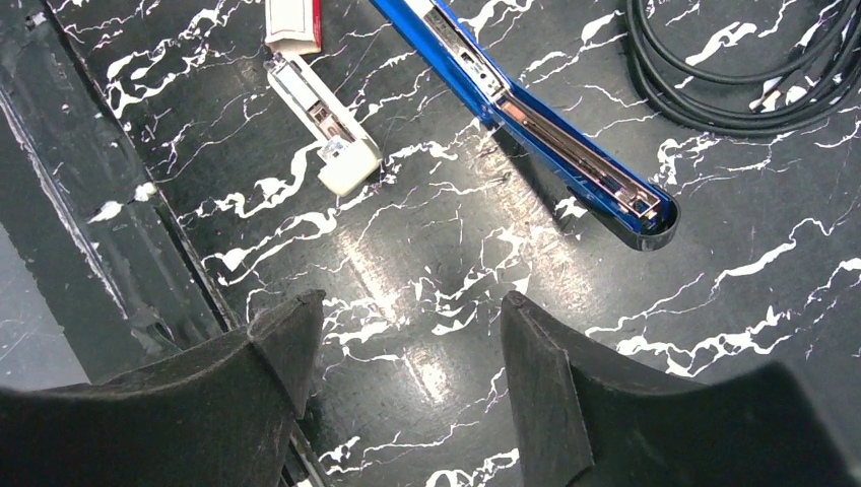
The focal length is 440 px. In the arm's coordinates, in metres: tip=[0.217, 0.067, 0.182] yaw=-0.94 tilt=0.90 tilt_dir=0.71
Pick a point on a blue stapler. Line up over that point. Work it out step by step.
Blue stapler: at (632, 205)
Spot straight below the gripper: (442, 277)
Gap right in the picture ~ 0.101 m
Gap up in the picture ~ 0.039 m
Picture right, in the arm's axes = (cos(yaw), sin(yaw)) = (cos(-0.94), sin(-0.94)) = (0.590, -0.808)
Picture up, in the arm's axes = (-sin(yaw), cos(yaw)) = (0.808, 0.590)
Move = gap right * picture right + gap up * picture up = 0.101 * (0.590, -0.808) + 0.039 * (0.808, 0.590) = (0.091, -0.059) m
Target = tip + move = (0.217, 0.067) + (0.091, -0.059) = (0.308, 0.008) m
Distance to move = sqrt(0.091**2 + (-0.059)**2) = 0.108 m
Lined up before the move (within 0.02 m)? 0.108 >= 0.02, so no
